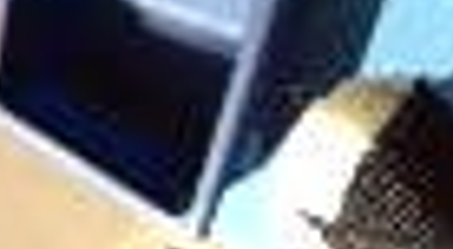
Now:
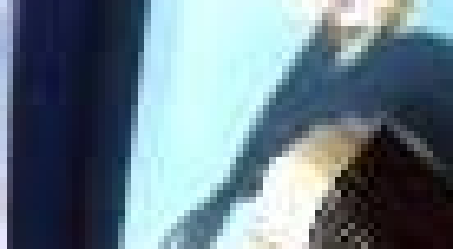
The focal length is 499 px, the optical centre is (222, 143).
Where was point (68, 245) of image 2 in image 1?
[290, 55]
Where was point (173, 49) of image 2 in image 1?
out of view
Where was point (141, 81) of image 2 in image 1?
out of view
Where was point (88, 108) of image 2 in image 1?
out of view
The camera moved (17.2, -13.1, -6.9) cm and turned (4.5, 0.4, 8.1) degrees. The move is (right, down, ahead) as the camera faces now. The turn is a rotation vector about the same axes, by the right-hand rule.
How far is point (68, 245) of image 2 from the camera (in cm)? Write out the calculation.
In image 1: (290, 55)
Lens distortion: small
Without the rotation = (290, 55) rotated by (-4.5, -0.4, -8.1) degrees = (276, 87)
Parallax in x = 276 - 68 = 208 px
Pixels from centre = 276 - 222 = 54 px
Depth = (focal length * move right - pixels from centre * move ahead) / parallax = (499 * 17.2 - 54 * (-6.9)) / 208 = (8582.8 - (-372.6)) / 208 = 8955.4 / 208 = 43.1 cm
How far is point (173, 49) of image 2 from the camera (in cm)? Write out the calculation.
In image 1: out of view, so can't triangulate
Estimated depth: about 36.0 cm
